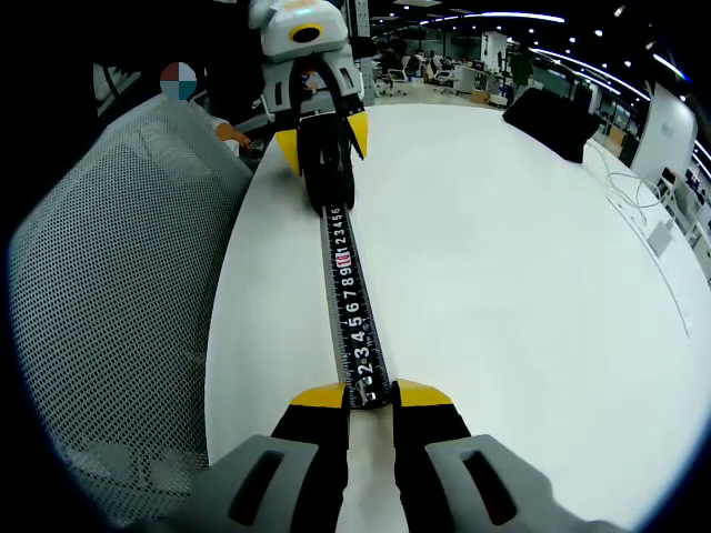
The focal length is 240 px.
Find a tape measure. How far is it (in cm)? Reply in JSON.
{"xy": [353, 330], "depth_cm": 13.6}
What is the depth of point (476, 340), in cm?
13.9
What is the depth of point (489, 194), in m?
0.23
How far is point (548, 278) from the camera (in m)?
0.16
